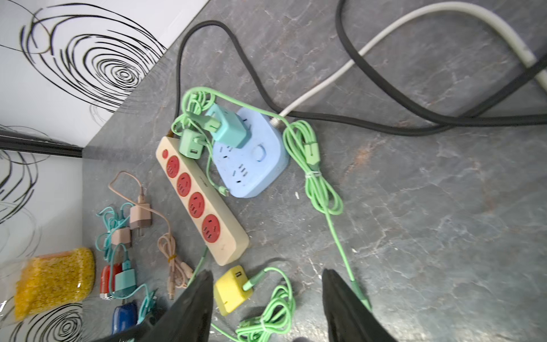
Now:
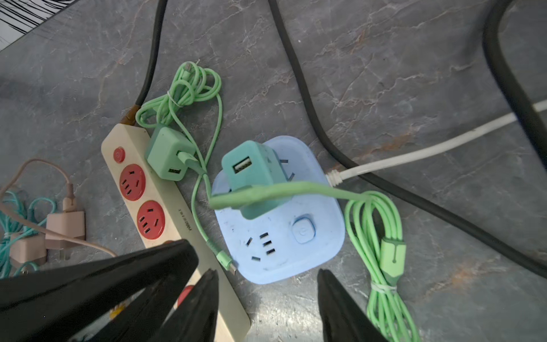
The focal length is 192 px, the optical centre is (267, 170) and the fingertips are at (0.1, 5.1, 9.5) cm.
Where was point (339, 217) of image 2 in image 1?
[276, 138]
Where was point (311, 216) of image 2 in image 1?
[262, 143]
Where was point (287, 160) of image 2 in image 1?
[246, 119]
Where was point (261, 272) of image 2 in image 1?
[242, 188]
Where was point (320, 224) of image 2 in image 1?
[267, 146]
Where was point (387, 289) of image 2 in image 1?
[312, 173]
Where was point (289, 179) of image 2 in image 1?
[248, 128]
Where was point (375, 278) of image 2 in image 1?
[305, 170]
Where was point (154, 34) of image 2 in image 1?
[176, 82]
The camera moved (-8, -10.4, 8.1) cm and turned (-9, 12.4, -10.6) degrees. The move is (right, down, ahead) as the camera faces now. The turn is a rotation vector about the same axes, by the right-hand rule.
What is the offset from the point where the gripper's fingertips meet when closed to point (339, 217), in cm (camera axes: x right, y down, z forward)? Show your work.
Same point in image 1: (276, 138)
Lens distortion: small
Corrected for the turn = (276, 138) rotated by (9, -12.4, 10.6) degrees = (243, 104)
Disparity in y = 104 − 217 = -113 px
Pixels from centre = 104 − 170 = -66 px
Depth = (focal length × move down − pixels from centre × move ahead) / disparity = (192 × (-10.4) − (-66) × 8.1) / (-113) = (-1996.8 − (-534.6)) / (-113) = -1462.2 / (-113) = 12.9 cm
Right of the camera ≈ 4.8 cm
Down from the camera ≈ 3.0 cm
Offset = (right, down, depth) − fingertips = (4.8, 3.0, 12.9) − (0.1, 5.1, 9.5) = (4.7, -2.1, 3.4) cm
Is that point where the fingertips would close? no
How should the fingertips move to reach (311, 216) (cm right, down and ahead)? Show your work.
Same point in image 1: (262, 143)
Lens distortion: small
Corrected for the turn = (262, 143) rotated by (9, -12.4, 10.6) degrees = (227, 106)
Disparity in y = 106 − 216 = -110 px
Pixels from centre = 106 − 170 = -64 px
Depth = (focal length × move down − pixels from centre × move ahead) / disparity = (192 × (-10.4) − (-64) × 8.1) / (-110) = (-1996.8 − (-518.4)) / (-110) = -1478.4 / (-110) = 13.4 cm
Right of the camera ≈ 3.1 cm
Down from the camera ≈ 3.0 cm
Offset = (right, down, depth) − fingertips = (3.1, 3.0, 13.4) − (0.1, 5.1, 9.5) = (3.0, -2.1, 3.9) cm
Is that point where the fingertips would close? no
